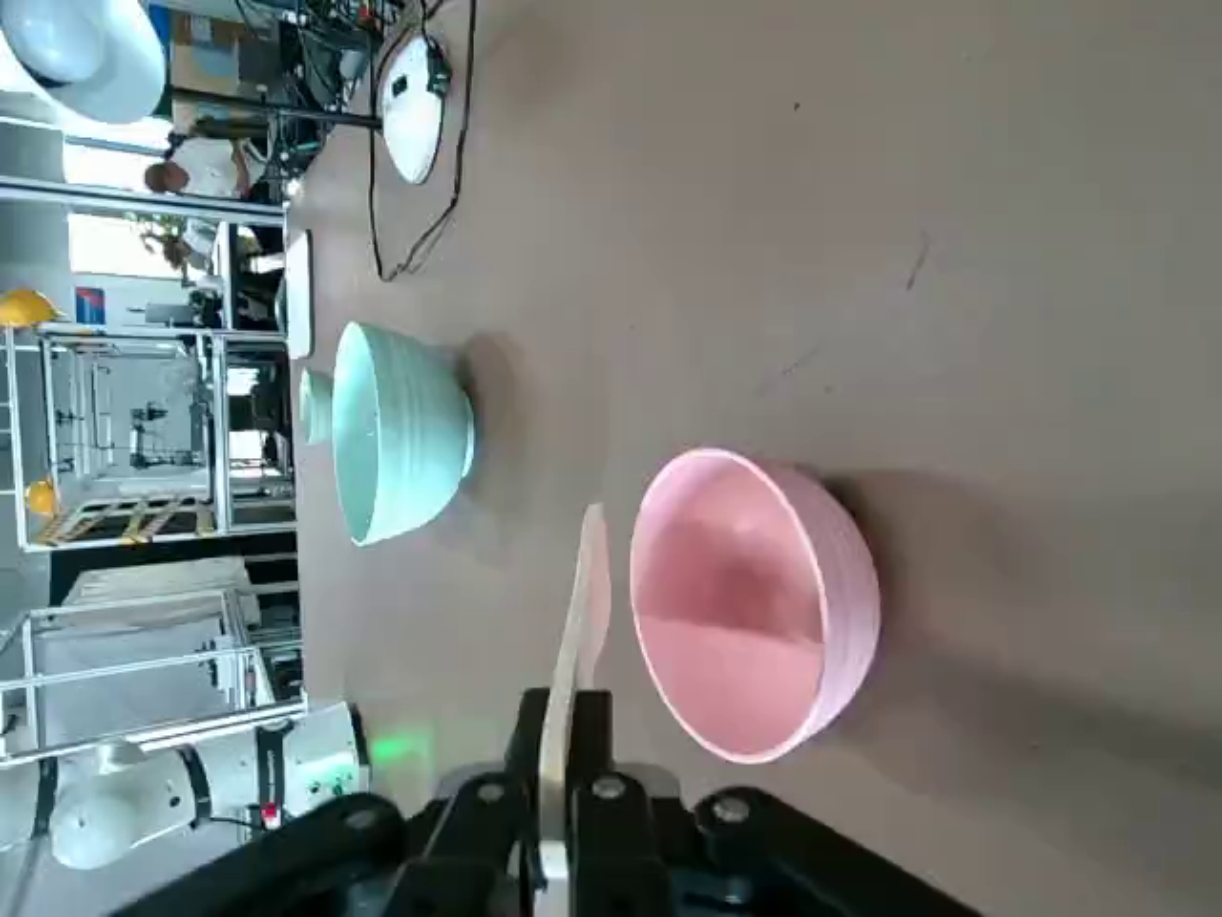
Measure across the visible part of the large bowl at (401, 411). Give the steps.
Physical size: about 16.5 cm
Opposite edges: (403, 337), (403, 532)
Apparent size = 532 - 337 = 195 px
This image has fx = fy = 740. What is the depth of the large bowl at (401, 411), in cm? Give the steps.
Distance = focal length * physical size / apparent size = 740 * 16.5 / 195 = 62.6 cm
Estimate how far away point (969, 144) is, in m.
0.248
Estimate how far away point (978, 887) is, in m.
0.255
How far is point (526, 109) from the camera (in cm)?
55.1
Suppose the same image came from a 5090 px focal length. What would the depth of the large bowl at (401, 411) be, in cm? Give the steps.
Distance = focal length * physical size / apparent size = 5090 * 16.5 / 195 = 430.7 cm
